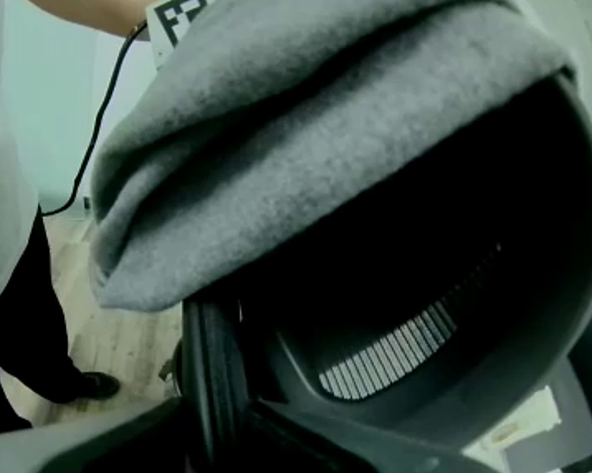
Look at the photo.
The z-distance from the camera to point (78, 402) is 62 cm.
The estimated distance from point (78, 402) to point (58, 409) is 9 cm.
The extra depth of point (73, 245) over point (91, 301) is 17 cm.
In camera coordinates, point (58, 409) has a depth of 55 cm.
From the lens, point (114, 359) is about 84 cm away.
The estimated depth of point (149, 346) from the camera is 98 cm.
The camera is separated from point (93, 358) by 79 cm.
